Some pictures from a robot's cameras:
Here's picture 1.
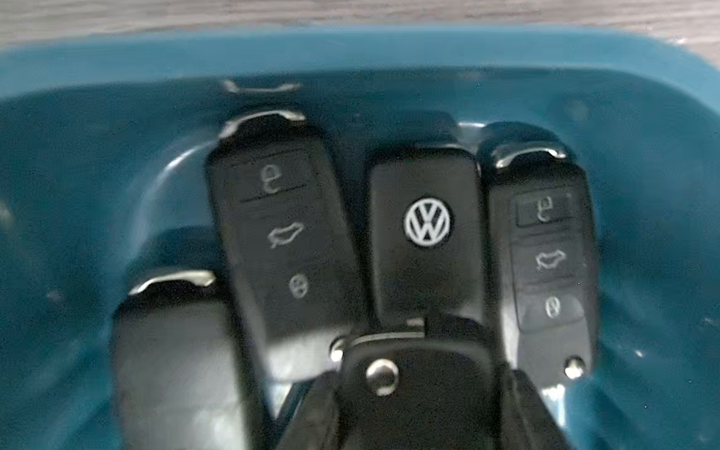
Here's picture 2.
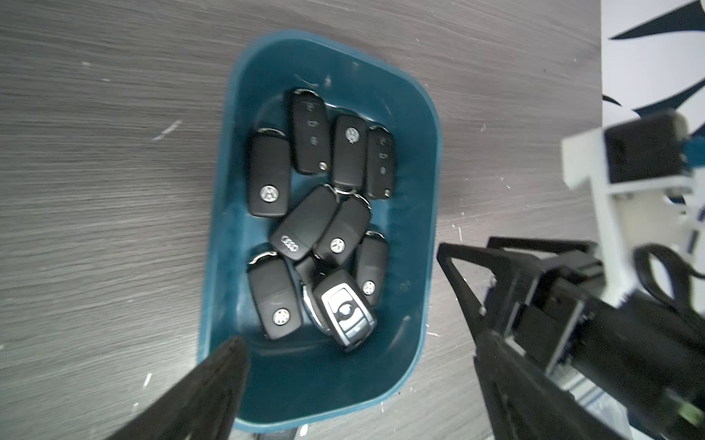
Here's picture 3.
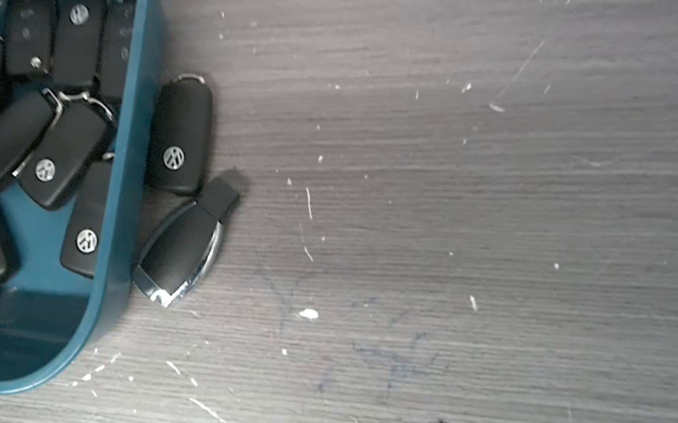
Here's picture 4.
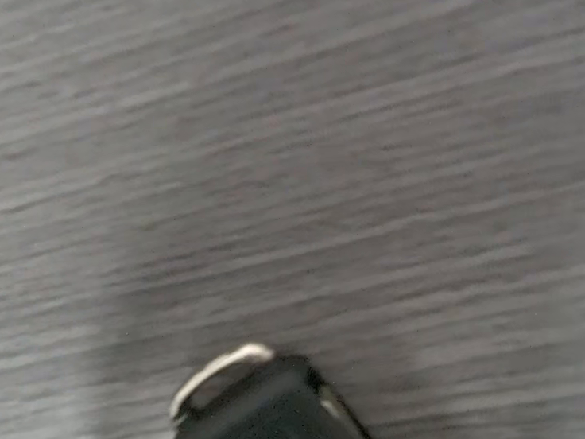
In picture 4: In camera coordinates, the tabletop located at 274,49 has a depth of 9.5 centimeters.
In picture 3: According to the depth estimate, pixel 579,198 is 26.3 centimeters from the camera.
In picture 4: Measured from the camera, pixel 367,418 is 10.1 centimeters away.
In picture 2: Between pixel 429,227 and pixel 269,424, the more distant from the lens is pixel 429,227.
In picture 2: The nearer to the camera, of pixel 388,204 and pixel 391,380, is pixel 391,380.
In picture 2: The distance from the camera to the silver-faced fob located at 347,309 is 21.0 centimeters.
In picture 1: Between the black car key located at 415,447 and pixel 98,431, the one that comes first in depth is the black car key located at 415,447.
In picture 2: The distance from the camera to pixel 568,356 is 13.9 centimeters.
